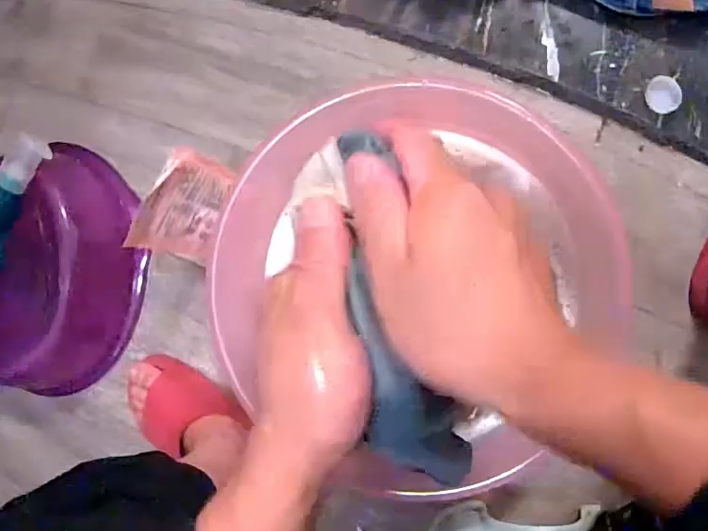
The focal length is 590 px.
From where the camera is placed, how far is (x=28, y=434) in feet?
2.393

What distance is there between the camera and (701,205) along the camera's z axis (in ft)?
1.846

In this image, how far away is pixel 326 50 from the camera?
667 millimetres

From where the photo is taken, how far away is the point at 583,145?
587mm

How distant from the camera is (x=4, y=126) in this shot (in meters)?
0.790

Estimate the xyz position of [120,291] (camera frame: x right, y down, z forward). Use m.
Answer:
(-0.287, 0.027, 0.677)

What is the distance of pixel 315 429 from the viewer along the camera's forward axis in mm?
222

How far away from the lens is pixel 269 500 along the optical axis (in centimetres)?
22.0

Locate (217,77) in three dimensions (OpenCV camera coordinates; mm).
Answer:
(-179, -248, 725)

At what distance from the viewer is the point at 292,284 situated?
0.230m

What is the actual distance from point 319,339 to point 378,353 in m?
0.027

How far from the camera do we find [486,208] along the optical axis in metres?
0.220

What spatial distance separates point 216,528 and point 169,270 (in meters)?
0.507

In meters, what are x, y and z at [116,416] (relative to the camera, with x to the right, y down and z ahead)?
(-0.322, 0.196, 0.720)
